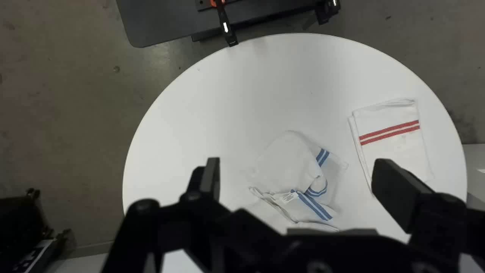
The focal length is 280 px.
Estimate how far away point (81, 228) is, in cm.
189.4
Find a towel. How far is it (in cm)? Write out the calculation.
Pixel: (384, 123)
Endpoints: (357, 152), (422, 137)
Size in pixels = sqrt((422 - 357)**2 + (152 - 137)**2) = 67 px
Actual size ~ 15.7 cm
Depth = focal length * actual size / size in pixels = 280 * 15.7 / 67 = 65.6 cm
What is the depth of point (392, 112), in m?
0.665
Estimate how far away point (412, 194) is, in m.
0.126
